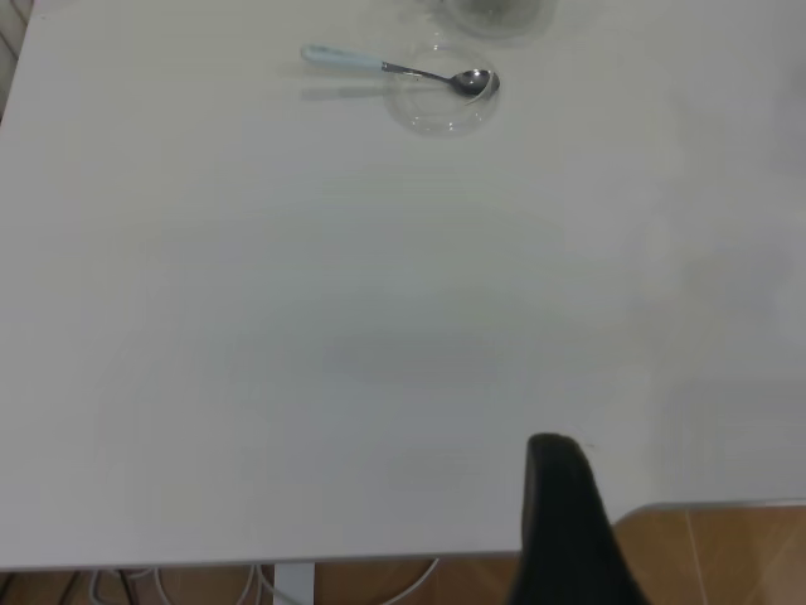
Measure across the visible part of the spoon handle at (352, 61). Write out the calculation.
Actual span ≈ 6.3 cm
Opposite edges: (302, 51), (382, 67)
Apparent span = √((382 − 302)² + (67 − 51)²) = 82 px
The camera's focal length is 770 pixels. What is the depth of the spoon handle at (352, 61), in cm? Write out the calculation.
Depth = focal length × actual span / apparent span = 770 × 6.3 / 82 = 59.2 cm
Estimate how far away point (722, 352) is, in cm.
49.0
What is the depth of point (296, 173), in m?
0.559
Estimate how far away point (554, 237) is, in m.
0.530
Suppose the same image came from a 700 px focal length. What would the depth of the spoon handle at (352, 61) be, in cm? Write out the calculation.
Depth = focal length × actual span / apparent span = 700 × 6.3 / 82 = 53.8 cm
